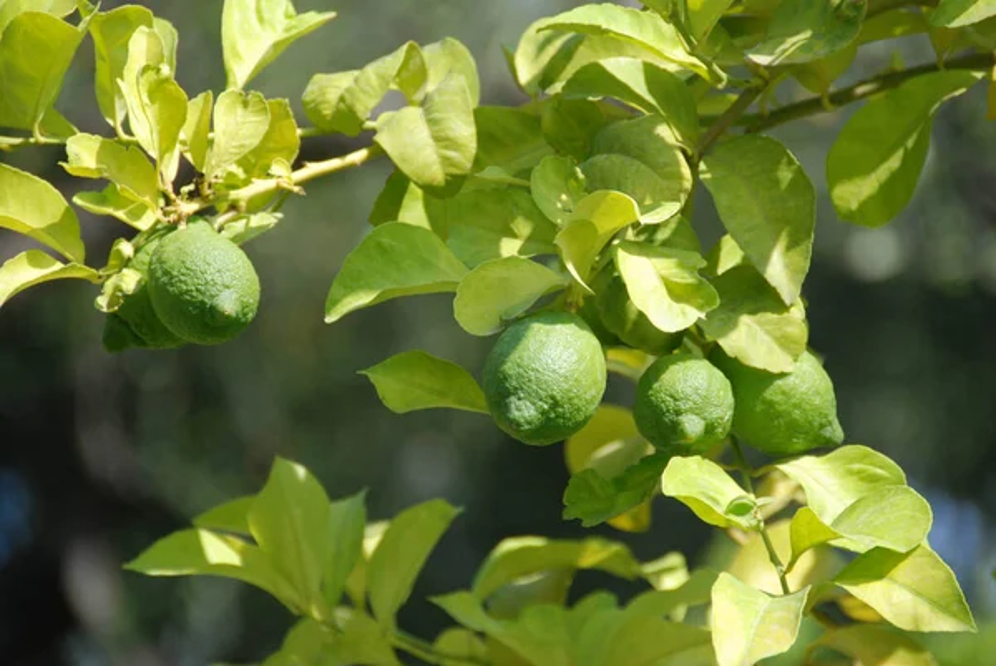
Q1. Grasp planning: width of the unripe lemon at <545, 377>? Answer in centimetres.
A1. 5.6cm.

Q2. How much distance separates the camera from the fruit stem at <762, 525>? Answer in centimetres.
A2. 76.8cm.

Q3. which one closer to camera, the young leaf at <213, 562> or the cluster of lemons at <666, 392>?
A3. The cluster of lemons.

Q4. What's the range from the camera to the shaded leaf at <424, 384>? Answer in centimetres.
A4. 82.0cm.

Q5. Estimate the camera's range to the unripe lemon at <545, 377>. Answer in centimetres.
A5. 74.6cm.

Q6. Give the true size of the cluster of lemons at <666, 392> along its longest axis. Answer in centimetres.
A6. 14.8cm.

